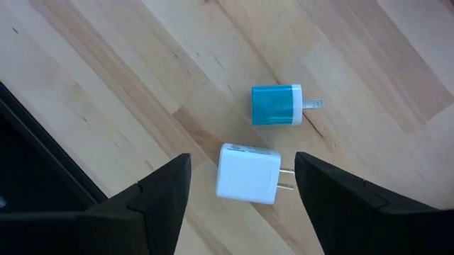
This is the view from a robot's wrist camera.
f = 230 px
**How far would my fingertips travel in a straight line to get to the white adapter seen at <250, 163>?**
6.3 cm

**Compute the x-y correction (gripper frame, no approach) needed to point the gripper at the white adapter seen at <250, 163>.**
right 0.7 cm, down 3.1 cm

